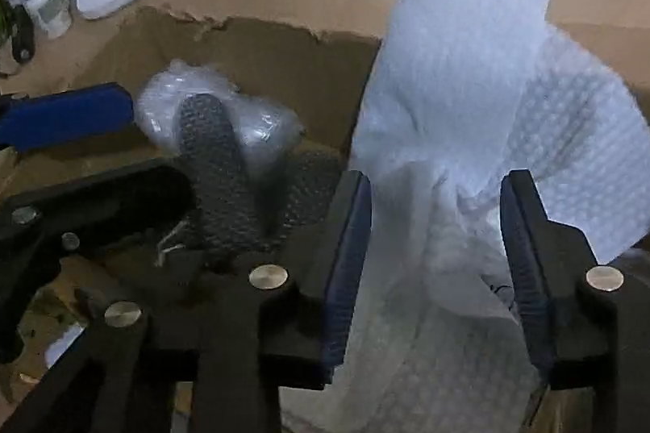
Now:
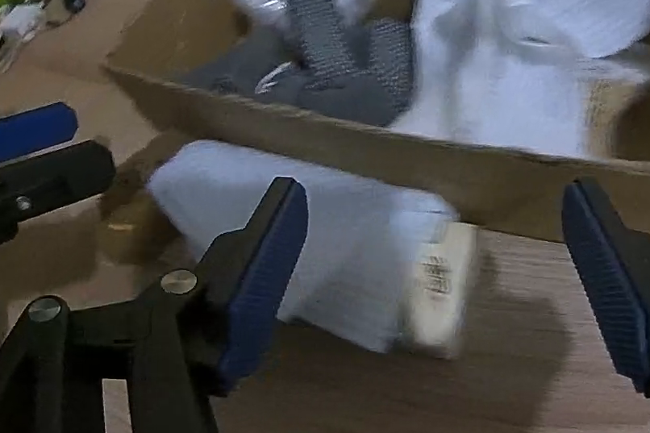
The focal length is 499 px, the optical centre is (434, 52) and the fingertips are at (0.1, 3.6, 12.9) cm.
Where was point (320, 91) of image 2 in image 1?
[215, 274]
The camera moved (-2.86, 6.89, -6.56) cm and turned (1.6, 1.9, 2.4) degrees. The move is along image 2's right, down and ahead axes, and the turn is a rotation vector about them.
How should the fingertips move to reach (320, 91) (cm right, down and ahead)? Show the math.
Match in image 1: (215, 274)
Lens distortion: too large to triangulate
Depth by eye ≈ 21.2 cm
Right of the camera = (x - centre x) × depth / focal length = (320 - 434) × 21.2 / 499 = -4.8 cm
Down from the camera = (y - centre y) × depth / focal length = (91 - 52) × 21.2 / 499 = 1.7 cm
Offset = (right, down, depth) - fingertips = (-4.8, 1.7, 21.2) - (0.1, 3.6, 12.9) = (-4.9, -1.9, 8.3) cm
Between the fingers? no
